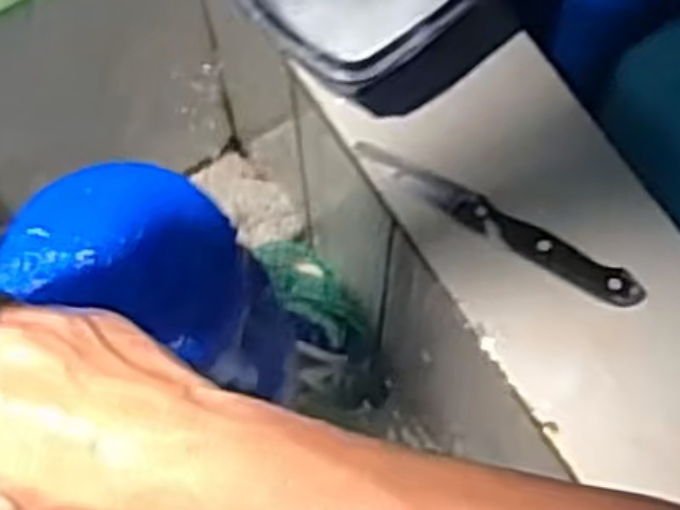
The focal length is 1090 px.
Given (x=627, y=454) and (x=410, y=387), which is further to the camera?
(x=410, y=387)

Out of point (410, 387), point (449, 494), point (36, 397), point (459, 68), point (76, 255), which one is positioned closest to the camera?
point (449, 494)

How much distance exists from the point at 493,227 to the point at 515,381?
0.09 meters

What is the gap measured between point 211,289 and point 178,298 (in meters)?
0.02

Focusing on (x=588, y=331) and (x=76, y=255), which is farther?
(x=588, y=331)

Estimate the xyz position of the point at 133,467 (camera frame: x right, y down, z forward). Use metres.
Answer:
(-0.070, 0.072, 0.377)

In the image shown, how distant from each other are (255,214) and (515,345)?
1.282 feet

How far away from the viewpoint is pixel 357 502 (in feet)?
1.15

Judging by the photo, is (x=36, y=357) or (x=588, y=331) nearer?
(x=36, y=357)

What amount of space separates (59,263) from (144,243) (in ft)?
0.14

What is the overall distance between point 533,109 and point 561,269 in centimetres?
10.5

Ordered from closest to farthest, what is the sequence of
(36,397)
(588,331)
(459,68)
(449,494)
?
(449,494)
(36,397)
(588,331)
(459,68)

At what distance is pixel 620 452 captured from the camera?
59.5 cm

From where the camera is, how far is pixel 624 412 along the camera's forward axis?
0.60 meters

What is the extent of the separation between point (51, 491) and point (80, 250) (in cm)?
18.5

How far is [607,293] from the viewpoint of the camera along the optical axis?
606 millimetres

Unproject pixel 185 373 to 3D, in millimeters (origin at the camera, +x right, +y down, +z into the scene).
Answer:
(-56, 42, 398)

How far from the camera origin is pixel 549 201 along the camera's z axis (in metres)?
0.65

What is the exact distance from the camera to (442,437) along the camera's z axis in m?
0.91

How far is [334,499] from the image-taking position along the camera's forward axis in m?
0.35

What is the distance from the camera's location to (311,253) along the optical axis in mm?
989

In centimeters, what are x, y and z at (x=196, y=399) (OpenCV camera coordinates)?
(-5.0, 5.0, 38.7)

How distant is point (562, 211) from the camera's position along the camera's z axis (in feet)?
2.11
